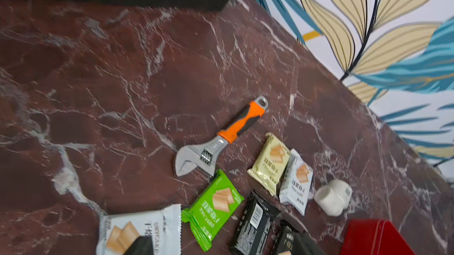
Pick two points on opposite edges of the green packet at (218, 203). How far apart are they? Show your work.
Actual span ≈ 7.4 cm
Edge pixels: (192, 233), (234, 187)
Span in pixels = √((234 − 192)² + (233 − 187)²) = 62 px
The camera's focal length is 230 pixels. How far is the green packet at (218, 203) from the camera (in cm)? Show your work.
Depth = focal length × actual span / span in pixels = 230 × 7.4 / 62 = 27.5 cm
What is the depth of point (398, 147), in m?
0.619
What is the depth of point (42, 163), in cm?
23.2
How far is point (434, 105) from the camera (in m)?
0.578
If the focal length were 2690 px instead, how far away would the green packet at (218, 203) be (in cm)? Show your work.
Depth = focal length × actual span / span in pixels = 2690 × 7.4 / 62 = 321.1 cm
